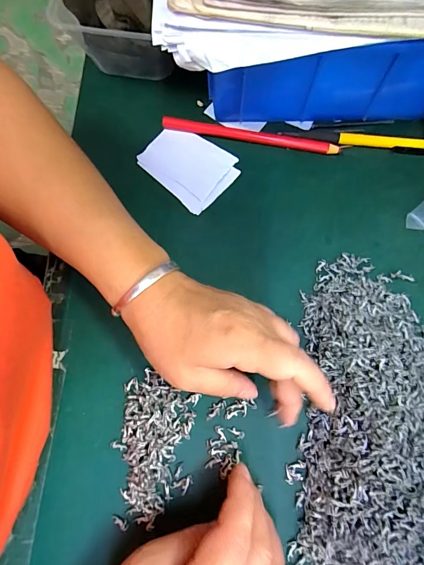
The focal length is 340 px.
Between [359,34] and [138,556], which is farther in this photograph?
[359,34]

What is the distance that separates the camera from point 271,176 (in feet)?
0.97

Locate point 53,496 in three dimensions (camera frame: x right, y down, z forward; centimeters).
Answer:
(-11.0, 14.9, 23.7)

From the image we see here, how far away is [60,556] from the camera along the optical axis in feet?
0.74

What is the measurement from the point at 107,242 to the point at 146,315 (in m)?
0.05

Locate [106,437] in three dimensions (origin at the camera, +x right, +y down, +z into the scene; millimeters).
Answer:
(-76, 112, 246)

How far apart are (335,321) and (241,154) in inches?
6.55

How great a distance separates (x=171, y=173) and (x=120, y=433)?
0.704ft

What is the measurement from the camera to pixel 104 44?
313 mm

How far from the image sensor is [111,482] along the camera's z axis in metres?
0.24

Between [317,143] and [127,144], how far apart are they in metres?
0.17

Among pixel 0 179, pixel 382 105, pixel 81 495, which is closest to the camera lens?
pixel 0 179

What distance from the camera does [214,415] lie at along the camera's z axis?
0.814ft

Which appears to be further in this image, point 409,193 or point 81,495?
point 409,193

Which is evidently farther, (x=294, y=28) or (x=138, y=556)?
(x=294, y=28)

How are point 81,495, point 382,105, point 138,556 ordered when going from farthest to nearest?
1. point 382,105
2. point 81,495
3. point 138,556

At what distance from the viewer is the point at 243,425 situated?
0.25m

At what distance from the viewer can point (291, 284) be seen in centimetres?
27.5

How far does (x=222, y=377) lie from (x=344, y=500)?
0.11 m

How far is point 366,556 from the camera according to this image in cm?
20.5

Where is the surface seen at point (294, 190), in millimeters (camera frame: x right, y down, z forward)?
(71, -80, 296)

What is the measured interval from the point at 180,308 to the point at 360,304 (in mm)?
140

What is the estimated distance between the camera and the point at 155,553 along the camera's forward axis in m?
0.18
